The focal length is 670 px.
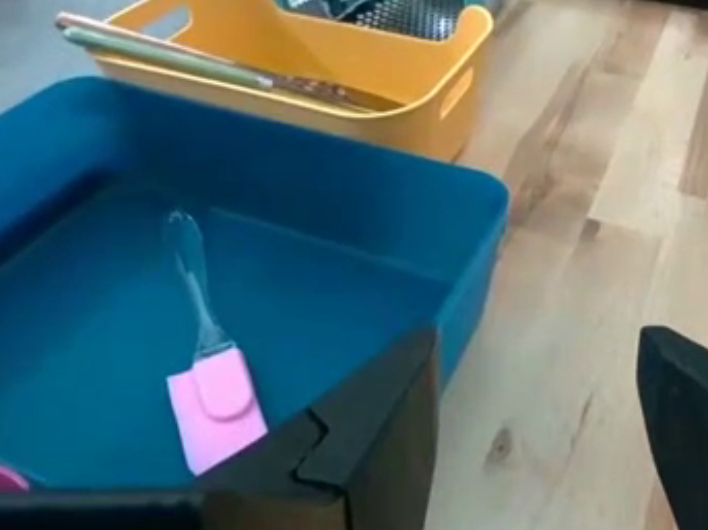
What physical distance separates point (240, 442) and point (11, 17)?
115.28 inches

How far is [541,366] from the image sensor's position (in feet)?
0.96

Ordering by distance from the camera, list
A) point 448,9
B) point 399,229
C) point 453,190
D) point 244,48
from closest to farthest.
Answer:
point 453,190, point 399,229, point 244,48, point 448,9

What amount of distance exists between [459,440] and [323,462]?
0.720ft

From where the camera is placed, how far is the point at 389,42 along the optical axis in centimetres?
43.0

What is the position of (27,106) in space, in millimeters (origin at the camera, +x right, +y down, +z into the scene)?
(-160, -80, 366)

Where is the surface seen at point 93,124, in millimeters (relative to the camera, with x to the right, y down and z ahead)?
(-138, -77, 390)

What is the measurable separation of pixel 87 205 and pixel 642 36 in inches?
16.75

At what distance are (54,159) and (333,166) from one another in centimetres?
15.9

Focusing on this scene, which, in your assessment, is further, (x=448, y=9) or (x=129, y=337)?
(x=448, y=9)

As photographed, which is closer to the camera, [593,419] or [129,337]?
[593,419]

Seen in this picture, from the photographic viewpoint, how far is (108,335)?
33.4cm

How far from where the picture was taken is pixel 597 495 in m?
0.25

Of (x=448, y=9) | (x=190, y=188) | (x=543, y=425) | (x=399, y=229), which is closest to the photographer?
(x=543, y=425)

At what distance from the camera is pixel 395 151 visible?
1.002 feet

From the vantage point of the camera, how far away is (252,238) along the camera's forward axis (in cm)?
37.2

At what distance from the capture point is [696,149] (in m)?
0.40

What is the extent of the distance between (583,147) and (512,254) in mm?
113

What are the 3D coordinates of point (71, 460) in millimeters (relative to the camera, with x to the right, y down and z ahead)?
(-108, 76, 288)

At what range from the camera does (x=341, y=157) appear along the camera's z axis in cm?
32.3

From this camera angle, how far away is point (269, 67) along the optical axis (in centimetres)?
48.8

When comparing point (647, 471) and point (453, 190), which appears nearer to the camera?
point (647, 471)

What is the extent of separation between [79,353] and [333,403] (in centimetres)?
27.7
